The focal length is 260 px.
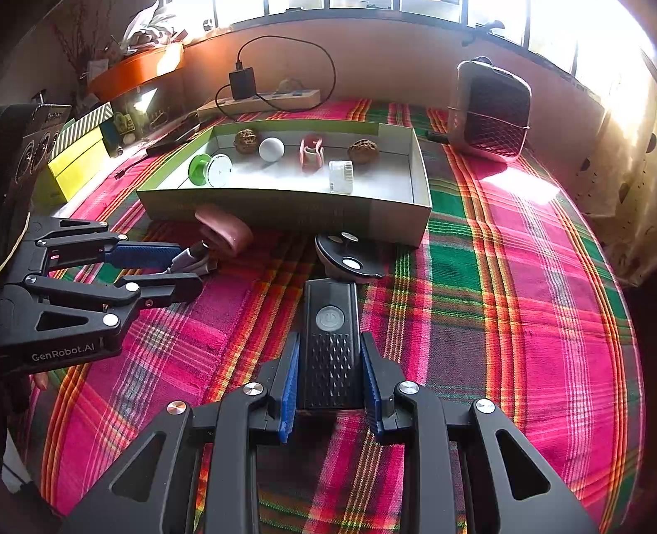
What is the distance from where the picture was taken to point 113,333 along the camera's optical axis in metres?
0.075

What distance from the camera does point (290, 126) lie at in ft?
0.840

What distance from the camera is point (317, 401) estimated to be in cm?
9.0

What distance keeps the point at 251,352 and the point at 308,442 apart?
5.5 cm

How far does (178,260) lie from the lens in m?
0.152

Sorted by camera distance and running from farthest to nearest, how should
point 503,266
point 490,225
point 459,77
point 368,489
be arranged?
point 459,77, point 490,225, point 503,266, point 368,489

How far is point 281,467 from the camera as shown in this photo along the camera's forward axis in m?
0.087

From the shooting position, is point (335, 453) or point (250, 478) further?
point (335, 453)

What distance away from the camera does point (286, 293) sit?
0.489 ft

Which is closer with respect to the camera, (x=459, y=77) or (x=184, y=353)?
(x=184, y=353)

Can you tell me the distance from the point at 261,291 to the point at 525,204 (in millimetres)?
280

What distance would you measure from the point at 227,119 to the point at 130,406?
0.484m

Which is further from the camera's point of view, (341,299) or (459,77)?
(459,77)

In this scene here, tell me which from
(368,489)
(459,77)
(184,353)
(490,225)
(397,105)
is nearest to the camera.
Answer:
(368,489)

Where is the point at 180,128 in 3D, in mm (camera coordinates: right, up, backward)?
(-277, 264, -371)

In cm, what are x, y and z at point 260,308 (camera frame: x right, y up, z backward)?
(-3.9, -2.4, -14.3)

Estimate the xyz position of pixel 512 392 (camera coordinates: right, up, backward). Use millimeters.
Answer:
(103, -68, -102)

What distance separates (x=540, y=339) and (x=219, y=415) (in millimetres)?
181

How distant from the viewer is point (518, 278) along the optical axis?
5.96 inches

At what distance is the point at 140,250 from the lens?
0.440 feet

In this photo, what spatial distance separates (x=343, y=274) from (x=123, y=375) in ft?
0.493

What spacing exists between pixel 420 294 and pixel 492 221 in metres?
0.118

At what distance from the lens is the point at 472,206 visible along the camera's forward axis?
8.05 inches
